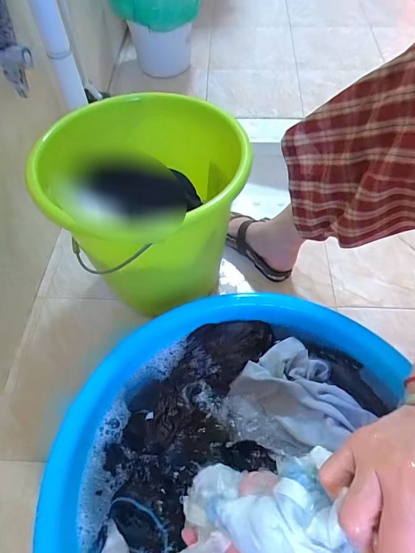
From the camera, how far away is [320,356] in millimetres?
503

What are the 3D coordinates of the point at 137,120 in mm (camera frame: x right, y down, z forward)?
(-121, -269, 598)

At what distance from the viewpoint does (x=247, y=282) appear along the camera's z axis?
75.5 cm

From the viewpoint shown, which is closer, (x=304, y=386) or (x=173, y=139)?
(x=304, y=386)

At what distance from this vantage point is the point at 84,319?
684 mm

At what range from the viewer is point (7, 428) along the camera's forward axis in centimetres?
58.3

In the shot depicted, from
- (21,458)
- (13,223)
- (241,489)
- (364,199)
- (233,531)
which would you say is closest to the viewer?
(233,531)

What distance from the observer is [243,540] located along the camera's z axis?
0.844ft

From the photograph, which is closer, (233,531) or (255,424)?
(233,531)

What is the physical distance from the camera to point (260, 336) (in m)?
0.505

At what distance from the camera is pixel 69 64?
70.2 centimetres

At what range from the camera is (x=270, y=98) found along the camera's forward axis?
1076 mm

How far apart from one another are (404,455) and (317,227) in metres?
0.424

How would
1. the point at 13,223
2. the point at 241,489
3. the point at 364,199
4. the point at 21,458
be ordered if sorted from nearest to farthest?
the point at 241,489, the point at 364,199, the point at 21,458, the point at 13,223

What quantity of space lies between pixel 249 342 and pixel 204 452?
15.5cm

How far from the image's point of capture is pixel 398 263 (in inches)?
29.64

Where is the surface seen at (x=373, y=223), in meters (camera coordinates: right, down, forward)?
(0.231, -0.074, 0.483)

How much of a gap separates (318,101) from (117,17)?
2.107ft

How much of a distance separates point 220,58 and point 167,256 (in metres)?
0.977

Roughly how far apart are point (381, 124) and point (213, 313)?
1.069ft

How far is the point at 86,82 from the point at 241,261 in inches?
24.44

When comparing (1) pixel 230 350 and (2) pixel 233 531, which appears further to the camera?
(1) pixel 230 350

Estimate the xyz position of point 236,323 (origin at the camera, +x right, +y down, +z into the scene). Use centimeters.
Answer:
(4.3, 7.0, 52.5)
